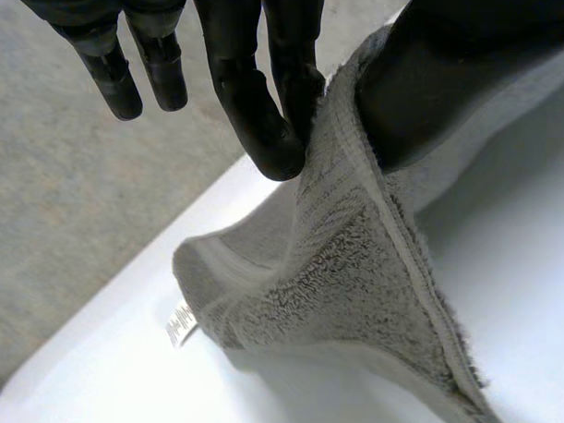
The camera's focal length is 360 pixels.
Prompt: Which is farther out, the point at column 494, row 238 or the point at column 70, row 170? Reply in plain English.
Response: I'd go with the point at column 70, row 170.

Prompt: In three-dimensional space, how far apart are the small white label at column 179, row 324 and the point at column 211, row 401? Reply in plain English. Answer unknown if you can't see it.
Response: They're about 5.0 inches apart.

Prompt: What's the distance to the point at column 211, row 112 from the camera position? Reply in plain English.
Response: Roughly 28.2 inches.

